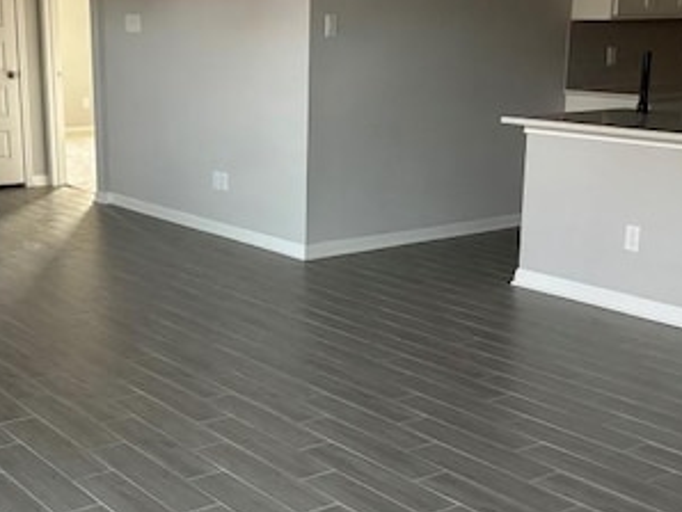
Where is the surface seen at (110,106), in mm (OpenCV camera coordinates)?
(-1718, -1123, 7631)

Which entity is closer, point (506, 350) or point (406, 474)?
point (406, 474)

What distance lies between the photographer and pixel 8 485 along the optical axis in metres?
3.17

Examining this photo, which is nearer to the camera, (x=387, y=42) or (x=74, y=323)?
(x=74, y=323)

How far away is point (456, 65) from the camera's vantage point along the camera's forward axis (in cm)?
669

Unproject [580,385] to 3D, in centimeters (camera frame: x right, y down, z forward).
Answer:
(95, 52, 430)

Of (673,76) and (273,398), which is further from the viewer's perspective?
(673,76)

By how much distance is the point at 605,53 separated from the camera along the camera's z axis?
24.7 ft

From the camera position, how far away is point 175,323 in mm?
4946

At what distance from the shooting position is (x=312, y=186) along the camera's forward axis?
241 inches

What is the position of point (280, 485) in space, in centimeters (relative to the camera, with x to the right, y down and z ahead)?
(-19, 73, 326)

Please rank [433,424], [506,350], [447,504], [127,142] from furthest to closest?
1. [127,142]
2. [506,350]
3. [433,424]
4. [447,504]

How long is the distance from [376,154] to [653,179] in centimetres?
178

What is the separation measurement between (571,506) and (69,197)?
233 inches

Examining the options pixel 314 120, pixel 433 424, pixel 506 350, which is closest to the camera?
pixel 433 424

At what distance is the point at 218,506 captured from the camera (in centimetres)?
311

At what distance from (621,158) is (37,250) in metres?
3.44

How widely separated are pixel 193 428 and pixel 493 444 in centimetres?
105

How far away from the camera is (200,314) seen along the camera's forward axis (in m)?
5.10

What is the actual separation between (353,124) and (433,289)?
119 cm

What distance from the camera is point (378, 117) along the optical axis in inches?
251

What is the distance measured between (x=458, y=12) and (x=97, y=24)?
107 inches

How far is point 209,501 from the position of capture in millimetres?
3134
